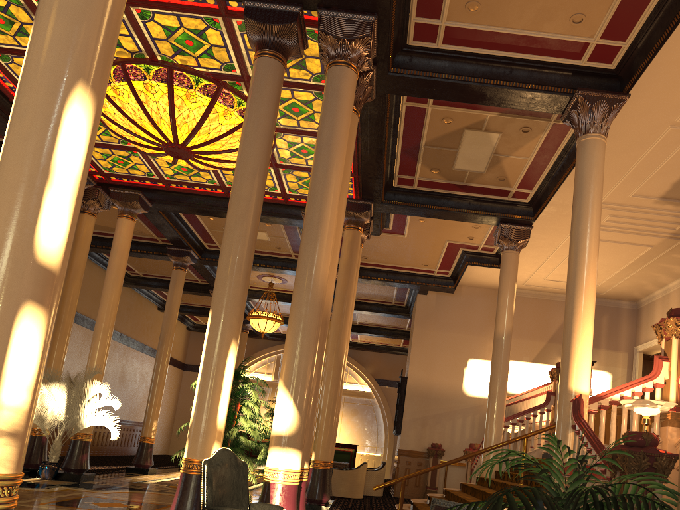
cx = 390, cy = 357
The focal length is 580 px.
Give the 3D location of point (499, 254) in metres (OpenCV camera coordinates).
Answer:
(2.69, -2.48, 13.85)

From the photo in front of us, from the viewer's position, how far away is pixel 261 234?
14455mm

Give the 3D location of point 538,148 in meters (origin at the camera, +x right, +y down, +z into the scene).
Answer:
(2.39, -3.33, 9.18)

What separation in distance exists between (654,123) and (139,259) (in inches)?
587

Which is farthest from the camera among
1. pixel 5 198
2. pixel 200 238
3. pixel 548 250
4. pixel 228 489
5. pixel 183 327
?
pixel 183 327

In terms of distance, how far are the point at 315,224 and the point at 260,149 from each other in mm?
1065

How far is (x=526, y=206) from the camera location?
11.1 metres

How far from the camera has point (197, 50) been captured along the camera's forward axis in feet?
25.4

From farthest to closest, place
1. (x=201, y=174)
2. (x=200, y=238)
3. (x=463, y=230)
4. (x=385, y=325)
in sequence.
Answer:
(x=385, y=325)
(x=200, y=238)
(x=463, y=230)
(x=201, y=174)

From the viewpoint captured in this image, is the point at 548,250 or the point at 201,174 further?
the point at 548,250

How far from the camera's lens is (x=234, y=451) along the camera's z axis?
6.38 meters

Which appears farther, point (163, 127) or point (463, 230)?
point (463, 230)

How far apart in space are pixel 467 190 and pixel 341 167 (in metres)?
5.12

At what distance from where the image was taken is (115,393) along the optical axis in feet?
68.1

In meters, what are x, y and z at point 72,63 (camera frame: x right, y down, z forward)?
(-1.44, -1.34, 2.62)

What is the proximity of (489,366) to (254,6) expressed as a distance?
12.1 m

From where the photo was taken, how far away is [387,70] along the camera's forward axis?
23.8 ft

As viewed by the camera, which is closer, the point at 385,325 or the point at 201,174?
the point at 201,174

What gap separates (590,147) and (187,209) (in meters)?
8.71

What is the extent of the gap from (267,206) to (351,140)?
5.62m

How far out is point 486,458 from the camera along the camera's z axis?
35.6 ft

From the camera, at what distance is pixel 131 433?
22.6m

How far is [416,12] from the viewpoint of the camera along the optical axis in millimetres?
6671
